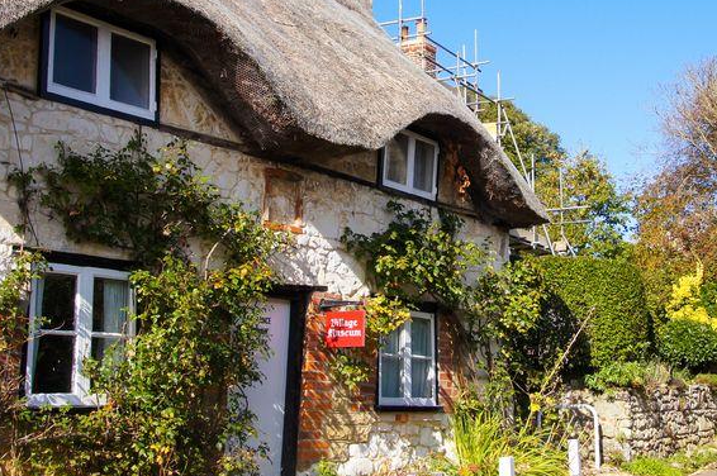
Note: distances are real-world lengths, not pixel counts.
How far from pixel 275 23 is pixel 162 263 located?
3.64 meters

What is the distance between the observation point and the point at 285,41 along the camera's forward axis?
32.6 ft

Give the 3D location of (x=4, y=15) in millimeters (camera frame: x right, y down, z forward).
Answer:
(-2511, -1582, 6661)

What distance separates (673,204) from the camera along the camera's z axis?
33720 mm

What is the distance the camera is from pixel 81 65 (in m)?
8.14

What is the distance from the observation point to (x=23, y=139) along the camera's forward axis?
7.47 meters

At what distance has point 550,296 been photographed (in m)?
14.4

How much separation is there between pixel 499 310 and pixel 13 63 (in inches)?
276

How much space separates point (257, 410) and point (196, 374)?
1.56 m

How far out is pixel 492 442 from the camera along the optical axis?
35.6ft

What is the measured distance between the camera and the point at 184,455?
7896 mm

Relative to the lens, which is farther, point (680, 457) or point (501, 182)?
point (680, 457)

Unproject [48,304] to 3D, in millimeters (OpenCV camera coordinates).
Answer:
(-2523, 551, 7533)

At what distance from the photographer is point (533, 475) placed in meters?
10.5

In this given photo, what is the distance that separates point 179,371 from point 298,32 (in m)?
4.70

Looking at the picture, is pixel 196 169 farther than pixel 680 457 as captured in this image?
No

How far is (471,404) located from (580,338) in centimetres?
495

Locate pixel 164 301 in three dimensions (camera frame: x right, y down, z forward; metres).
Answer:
(-1.68, 0.56, 7.92)

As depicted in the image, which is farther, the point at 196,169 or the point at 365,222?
the point at 365,222

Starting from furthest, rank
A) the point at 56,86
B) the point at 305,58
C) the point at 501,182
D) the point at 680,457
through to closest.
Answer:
the point at 680,457
the point at 501,182
the point at 305,58
the point at 56,86

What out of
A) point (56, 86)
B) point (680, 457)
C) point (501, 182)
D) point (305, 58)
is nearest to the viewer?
point (56, 86)

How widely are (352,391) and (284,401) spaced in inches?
35.4

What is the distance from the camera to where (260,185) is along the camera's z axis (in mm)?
9426
